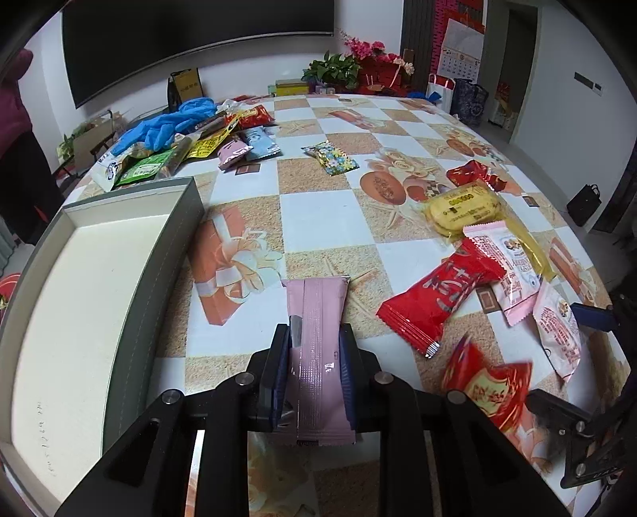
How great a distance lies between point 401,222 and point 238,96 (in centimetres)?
156.8

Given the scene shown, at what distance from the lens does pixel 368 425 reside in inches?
2.52

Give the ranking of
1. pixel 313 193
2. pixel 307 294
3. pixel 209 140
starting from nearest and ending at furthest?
1. pixel 307 294
2. pixel 313 193
3. pixel 209 140

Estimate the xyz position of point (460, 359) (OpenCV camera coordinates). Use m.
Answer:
(0.080, 0.047, 0.108)

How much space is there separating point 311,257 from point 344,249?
2.4 cm

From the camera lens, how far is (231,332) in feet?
0.418

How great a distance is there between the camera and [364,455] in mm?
89

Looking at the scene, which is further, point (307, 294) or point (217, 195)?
point (217, 195)

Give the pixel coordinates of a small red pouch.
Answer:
(490,386)

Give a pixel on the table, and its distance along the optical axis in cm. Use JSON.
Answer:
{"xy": [319, 207], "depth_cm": 18.8}

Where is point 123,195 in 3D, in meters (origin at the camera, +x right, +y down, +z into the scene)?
(-0.174, -0.070, 0.168)

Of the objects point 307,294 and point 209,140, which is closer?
point 307,294

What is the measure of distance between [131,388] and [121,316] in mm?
62

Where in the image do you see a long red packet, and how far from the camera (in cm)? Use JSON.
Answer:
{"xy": [438, 294], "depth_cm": 12.1}

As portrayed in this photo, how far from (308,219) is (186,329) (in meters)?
0.114

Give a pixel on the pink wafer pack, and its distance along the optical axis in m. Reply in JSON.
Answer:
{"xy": [317, 358], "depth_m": 0.105}

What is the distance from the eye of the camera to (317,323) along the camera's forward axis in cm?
11.8

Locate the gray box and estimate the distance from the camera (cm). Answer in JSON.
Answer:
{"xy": [120, 247], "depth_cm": 16.5}

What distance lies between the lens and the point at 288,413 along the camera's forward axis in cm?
9.0

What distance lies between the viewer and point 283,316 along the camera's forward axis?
0.134 meters

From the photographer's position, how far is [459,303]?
123 millimetres

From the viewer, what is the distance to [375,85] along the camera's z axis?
0.750 metres
